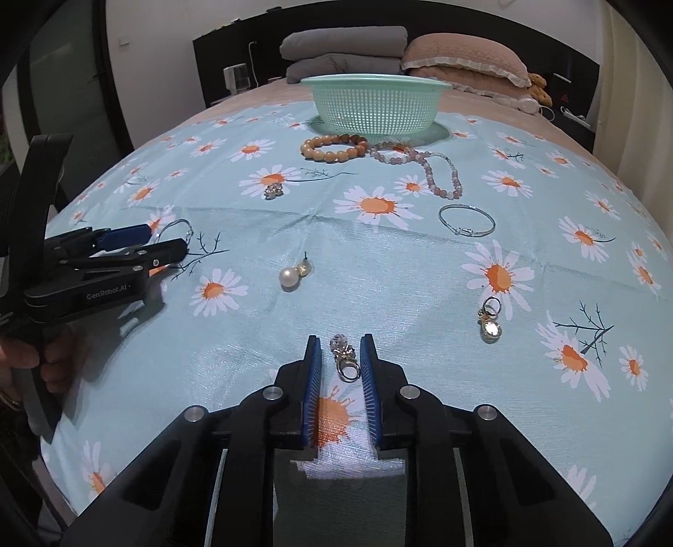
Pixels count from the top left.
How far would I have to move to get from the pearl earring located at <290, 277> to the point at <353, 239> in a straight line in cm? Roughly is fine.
5
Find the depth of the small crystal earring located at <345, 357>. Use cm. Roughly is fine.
11
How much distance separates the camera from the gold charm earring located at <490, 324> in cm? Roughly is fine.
12
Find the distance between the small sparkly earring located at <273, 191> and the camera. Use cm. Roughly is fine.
21
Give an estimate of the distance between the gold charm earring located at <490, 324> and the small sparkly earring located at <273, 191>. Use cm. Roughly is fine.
19
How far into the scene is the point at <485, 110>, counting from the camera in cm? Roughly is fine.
52
